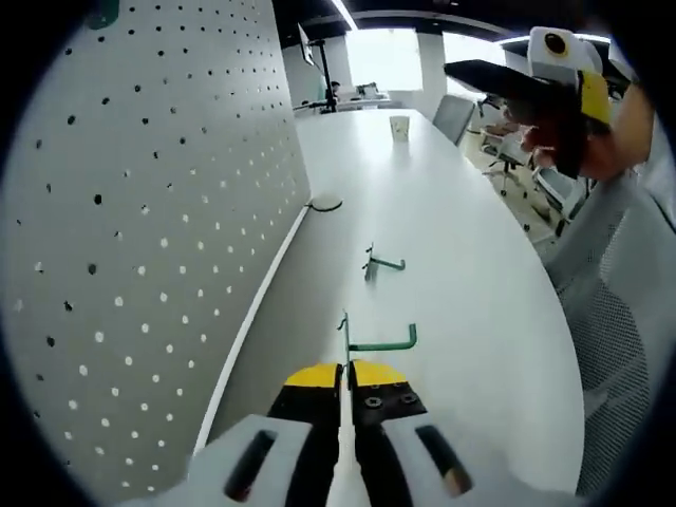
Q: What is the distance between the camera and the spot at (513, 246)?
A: 24.1cm
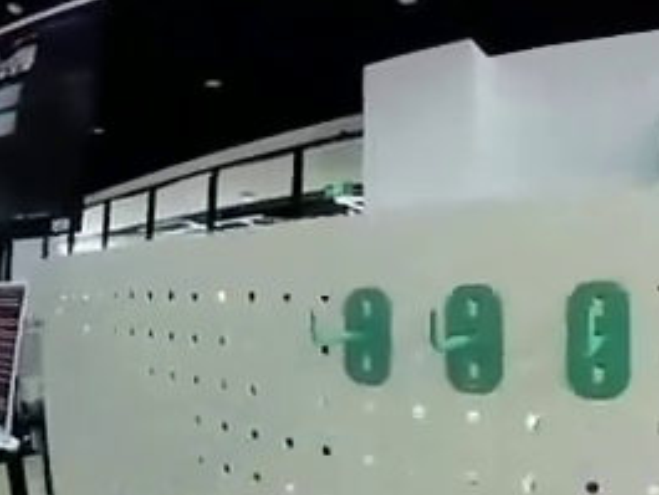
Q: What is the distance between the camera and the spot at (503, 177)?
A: 267.1cm
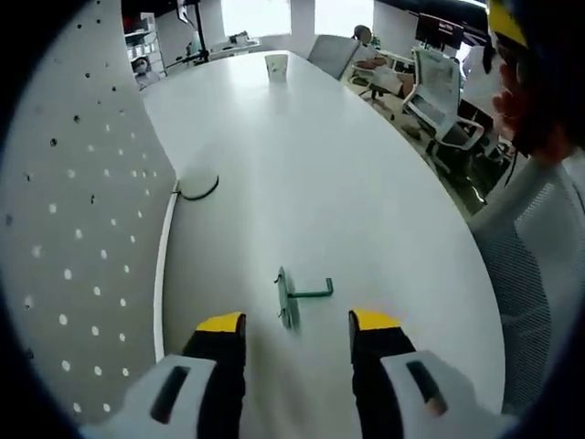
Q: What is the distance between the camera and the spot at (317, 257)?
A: 16.3cm
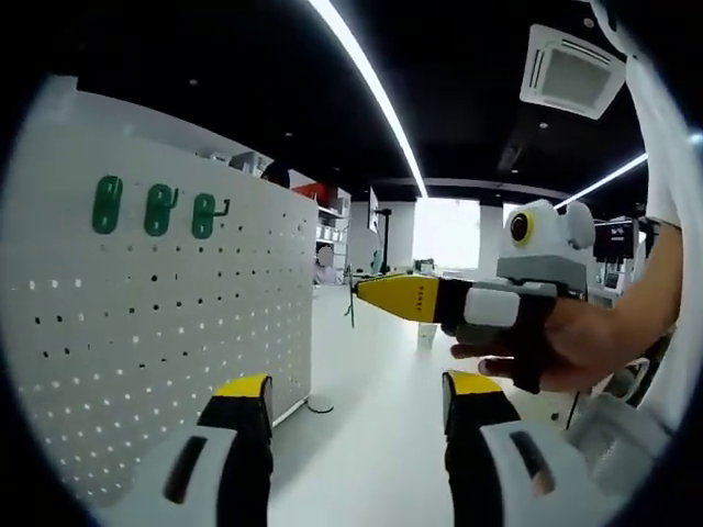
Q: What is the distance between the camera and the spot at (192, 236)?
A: 18.0cm
